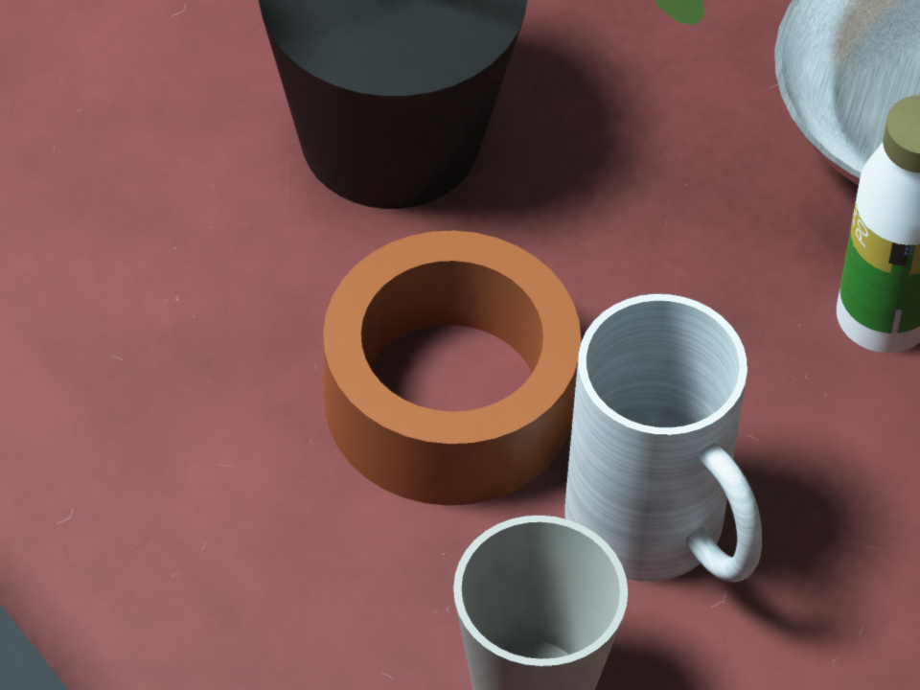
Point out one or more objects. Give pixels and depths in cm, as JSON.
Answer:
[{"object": "mug", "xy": [661, 470], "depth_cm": 152.9}]

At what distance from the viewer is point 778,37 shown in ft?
5.602

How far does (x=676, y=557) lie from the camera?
1.588 metres

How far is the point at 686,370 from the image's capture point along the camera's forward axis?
1.579m

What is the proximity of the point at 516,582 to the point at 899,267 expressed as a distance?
0.709ft

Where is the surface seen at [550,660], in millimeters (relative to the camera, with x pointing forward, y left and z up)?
(1486, -35, -121)

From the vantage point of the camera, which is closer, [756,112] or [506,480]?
[506,480]

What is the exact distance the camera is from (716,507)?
5.174ft

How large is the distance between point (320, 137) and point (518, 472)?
0.174 metres

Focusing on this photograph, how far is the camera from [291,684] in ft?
5.148

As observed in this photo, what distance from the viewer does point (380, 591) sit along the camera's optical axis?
1.595 metres

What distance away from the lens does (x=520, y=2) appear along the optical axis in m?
1.639

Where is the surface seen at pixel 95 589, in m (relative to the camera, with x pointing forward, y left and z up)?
(1.592, 0.150, -0.101)

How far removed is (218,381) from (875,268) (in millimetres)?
283

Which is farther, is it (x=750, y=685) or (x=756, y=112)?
(x=756, y=112)

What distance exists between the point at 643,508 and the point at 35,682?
28.0cm

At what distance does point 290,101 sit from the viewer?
5.469ft
